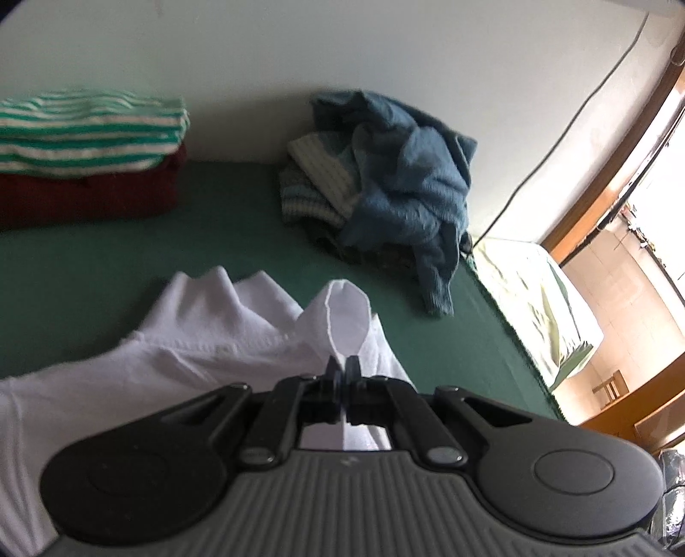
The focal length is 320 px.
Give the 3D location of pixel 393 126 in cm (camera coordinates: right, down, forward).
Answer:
(5.0, -20.8, 37.7)

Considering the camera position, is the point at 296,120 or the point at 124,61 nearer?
the point at 124,61

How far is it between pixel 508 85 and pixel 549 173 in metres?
0.431

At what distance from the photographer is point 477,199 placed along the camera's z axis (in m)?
0.769

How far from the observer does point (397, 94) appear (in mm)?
450

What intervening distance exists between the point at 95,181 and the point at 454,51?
0.544m

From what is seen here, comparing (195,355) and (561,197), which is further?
(561,197)

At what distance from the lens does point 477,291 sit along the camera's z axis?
46.7cm

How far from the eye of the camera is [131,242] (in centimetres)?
27.0

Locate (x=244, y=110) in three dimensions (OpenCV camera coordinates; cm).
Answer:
(-15.3, -24.5, 38.0)

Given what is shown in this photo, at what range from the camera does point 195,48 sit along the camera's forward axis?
0.911ft

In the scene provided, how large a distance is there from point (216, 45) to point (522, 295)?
0.883m

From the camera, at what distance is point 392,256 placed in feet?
1.339

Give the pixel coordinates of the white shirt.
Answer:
[214,343]

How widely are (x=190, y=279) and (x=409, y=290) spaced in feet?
0.835

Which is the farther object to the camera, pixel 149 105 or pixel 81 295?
pixel 149 105

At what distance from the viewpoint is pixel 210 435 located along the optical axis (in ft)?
0.202

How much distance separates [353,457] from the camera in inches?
2.40

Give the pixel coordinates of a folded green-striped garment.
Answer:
(86,133)
